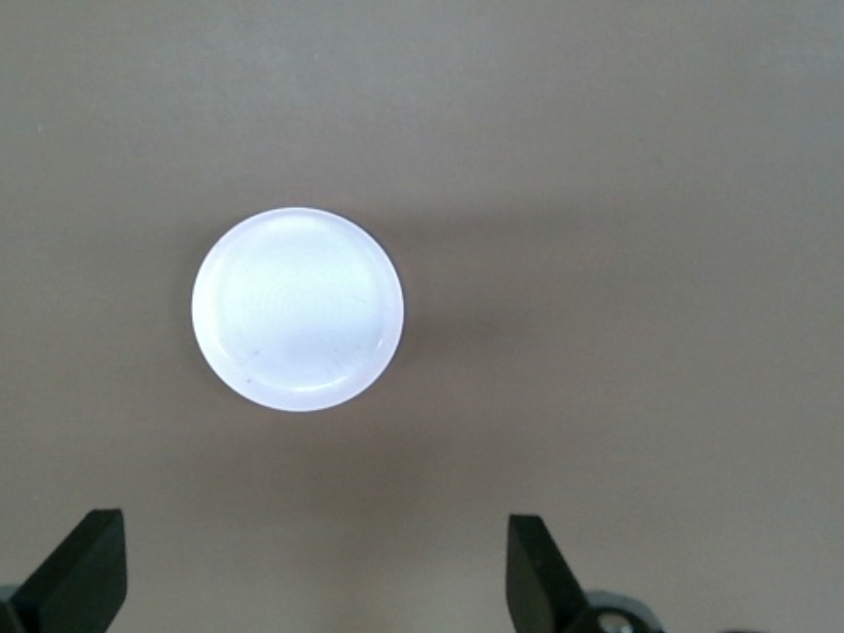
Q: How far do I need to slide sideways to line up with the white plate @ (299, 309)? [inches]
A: Left by 1.7 inches.
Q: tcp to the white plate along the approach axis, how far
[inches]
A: 16.7 inches.
